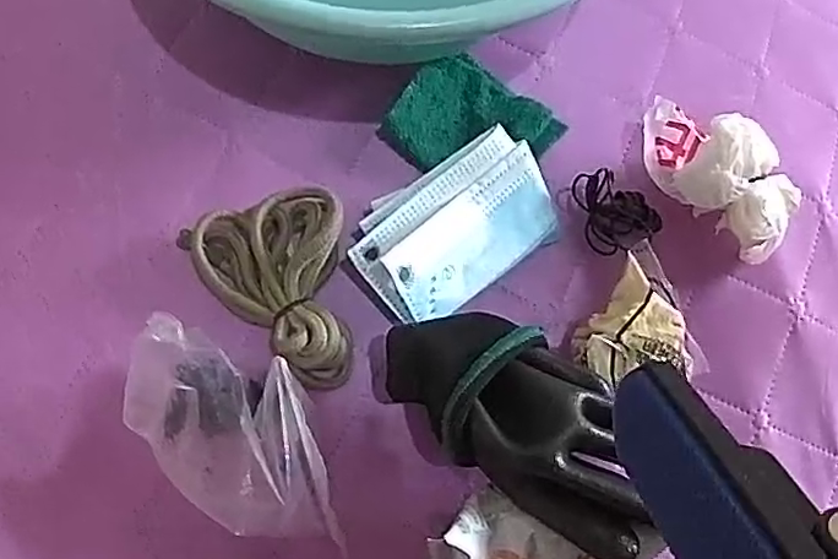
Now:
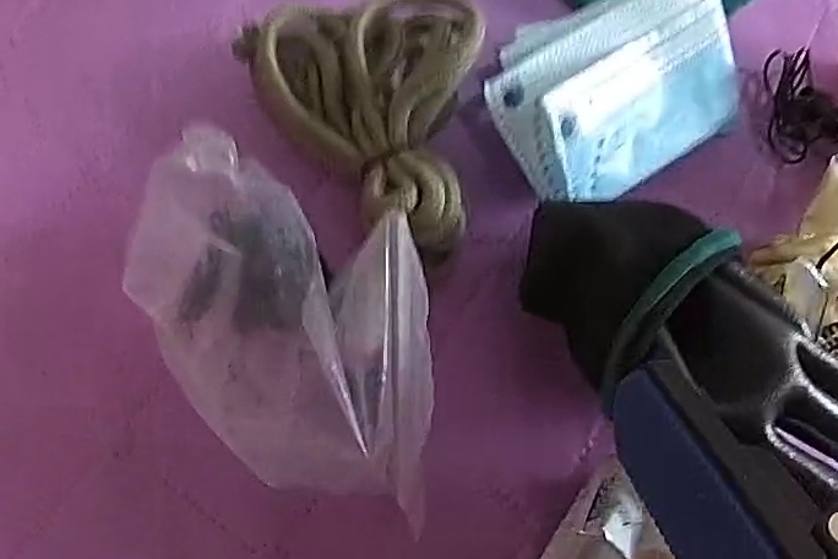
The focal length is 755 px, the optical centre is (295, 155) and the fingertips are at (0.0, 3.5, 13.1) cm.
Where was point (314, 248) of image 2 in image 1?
[242, 380]
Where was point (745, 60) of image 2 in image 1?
[562, 183]
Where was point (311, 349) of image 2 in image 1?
[249, 447]
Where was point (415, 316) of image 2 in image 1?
[305, 417]
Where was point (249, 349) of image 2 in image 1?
[215, 449]
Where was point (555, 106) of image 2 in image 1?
[394, 260]
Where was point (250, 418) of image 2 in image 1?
[221, 496]
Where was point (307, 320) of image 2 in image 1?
[244, 428]
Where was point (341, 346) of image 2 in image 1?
[263, 444]
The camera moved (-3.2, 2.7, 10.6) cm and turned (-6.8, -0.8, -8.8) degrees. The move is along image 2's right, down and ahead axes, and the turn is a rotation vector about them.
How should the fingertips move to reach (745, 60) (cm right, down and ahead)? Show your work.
Same point in image 1: (562, 183)
Lens distortion: too large to triangulate
Depth by eye ≈ 24.9 cm
Right of the camera ≈ 17.1 cm
Down from the camera ≈ -3.6 cm
From the fingertips = (right, down, depth) - fingertips = (17.1, -3.6, 24.9) - (0.0, 3.5, 13.1) = (17.1, -7.1, 11.8) cm
Would closing now pinch that exact spot? no
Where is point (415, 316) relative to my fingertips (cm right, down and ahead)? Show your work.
Same point in image 1: (305, 417)
Lens distortion: small
With the camera's turn undone = (305, 417) rotated by (6.8, 0.8, 8.8) degrees = (283, 320)
Disparity in x = 283 - 415 = -132 px
Pixels from centre = 283 - 295 = -12 px
Depth = (focal length × move right - pixels from centre × move ahead) / disparity = (755 × (-3.2) - (-12) × 10.6) / (-132) = (-2416 - (-127.2)) / (-132) = -2288.8 / (-132) = 17.3 cm
Right of the camera = (x - centre x) × depth / focal length = (415 - 295) × 17.3 / 755 = 2.7 cm
Down from the camera = (y - centre y) × depth / focal length = (316 - 155) × 17.3 / 755 = 3.7 cm
From the fingertips = (right, down, depth) - fingertips = (2.7, 3.7, 17.3) - (0.0, 3.5, 13.1) = (2.7, 0.2, 4.2) cm
Would closing now pinch that exact spot? no
